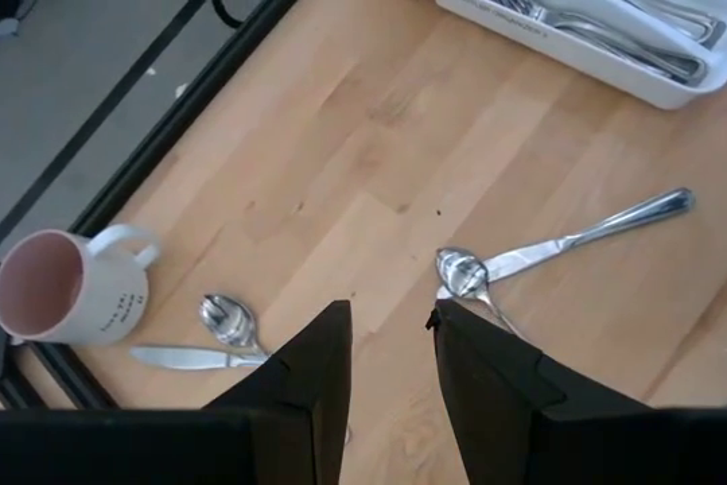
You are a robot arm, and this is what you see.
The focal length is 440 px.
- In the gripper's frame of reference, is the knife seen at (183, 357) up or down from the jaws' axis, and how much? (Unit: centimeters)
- 18.2cm down
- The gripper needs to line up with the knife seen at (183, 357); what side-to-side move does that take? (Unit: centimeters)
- 16.5cm left
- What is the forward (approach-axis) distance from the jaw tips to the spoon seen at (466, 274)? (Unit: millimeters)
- approximately 244mm
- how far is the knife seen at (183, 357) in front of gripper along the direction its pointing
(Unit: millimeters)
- approximately 251mm
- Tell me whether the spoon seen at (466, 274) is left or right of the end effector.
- right
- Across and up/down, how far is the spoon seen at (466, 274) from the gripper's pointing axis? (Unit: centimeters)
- 9.0cm right and 9.3cm down
